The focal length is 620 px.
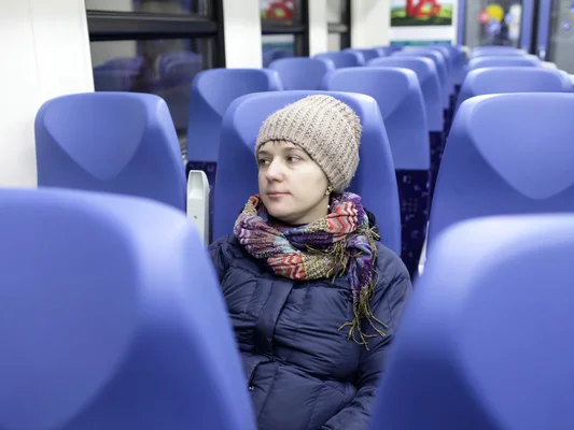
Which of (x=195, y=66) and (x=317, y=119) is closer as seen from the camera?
(x=317, y=119)

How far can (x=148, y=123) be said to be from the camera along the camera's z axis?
159cm

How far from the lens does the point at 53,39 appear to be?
6.91 feet

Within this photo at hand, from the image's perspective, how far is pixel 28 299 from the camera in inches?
20.5

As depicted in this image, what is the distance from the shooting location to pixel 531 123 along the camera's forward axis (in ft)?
4.16

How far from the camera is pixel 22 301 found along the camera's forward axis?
0.52 meters

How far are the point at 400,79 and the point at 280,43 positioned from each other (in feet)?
10.5

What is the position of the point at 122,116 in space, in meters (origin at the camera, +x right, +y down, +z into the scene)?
(-0.44, -0.27, 1.67)

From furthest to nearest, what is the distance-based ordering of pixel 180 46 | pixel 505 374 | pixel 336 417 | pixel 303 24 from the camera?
pixel 303 24 > pixel 180 46 > pixel 336 417 > pixel 505 374

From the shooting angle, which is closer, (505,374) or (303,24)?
(505,374)

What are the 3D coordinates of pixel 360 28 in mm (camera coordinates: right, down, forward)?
(910, -2323, 7720)

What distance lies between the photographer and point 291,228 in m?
1.16

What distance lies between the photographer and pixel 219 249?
1.23 meters

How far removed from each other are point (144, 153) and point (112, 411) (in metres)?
1.18

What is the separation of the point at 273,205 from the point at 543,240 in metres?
0.75

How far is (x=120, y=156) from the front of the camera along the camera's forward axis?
5.48 ft

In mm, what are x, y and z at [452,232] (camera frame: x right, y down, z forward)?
(125, 13, 468)

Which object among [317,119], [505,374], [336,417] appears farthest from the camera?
[317,119]

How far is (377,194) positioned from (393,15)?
717 centimetres

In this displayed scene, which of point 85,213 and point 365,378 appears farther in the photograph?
point 365,378

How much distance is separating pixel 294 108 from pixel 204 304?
0.78 meters

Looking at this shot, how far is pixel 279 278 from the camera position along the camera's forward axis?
1.12 meters

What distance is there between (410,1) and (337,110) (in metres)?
7.24
